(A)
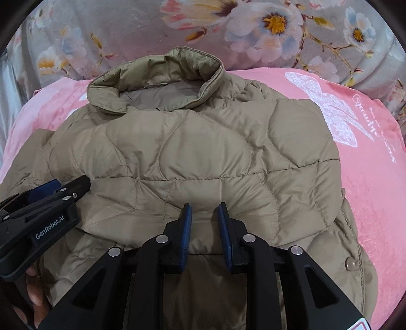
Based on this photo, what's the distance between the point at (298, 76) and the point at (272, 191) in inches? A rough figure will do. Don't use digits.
Sixteen inches.

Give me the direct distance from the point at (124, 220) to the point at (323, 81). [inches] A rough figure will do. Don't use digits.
Twenty-three inches.

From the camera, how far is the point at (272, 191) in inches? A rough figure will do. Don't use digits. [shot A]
Five inches.

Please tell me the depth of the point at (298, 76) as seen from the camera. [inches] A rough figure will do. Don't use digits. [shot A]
Thirteen inches.

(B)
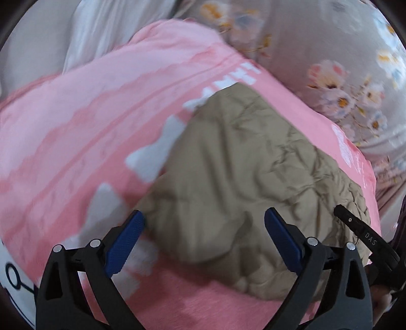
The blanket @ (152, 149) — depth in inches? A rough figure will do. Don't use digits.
Seven inches.

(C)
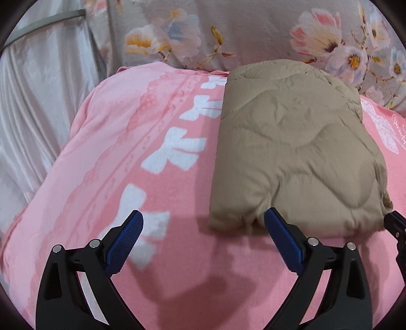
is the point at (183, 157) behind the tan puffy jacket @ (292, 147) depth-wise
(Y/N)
Y.

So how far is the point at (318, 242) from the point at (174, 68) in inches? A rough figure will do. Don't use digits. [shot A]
Twelve inches.

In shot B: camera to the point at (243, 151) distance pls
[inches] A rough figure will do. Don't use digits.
Seven inches.

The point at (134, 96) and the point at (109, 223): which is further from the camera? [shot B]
The point at (134, 96).

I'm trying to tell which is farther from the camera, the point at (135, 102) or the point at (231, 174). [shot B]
The point at (135, 102).

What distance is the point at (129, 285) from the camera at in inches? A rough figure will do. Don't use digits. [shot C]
Five inches.

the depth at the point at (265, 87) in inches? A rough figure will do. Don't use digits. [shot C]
Seven inches.

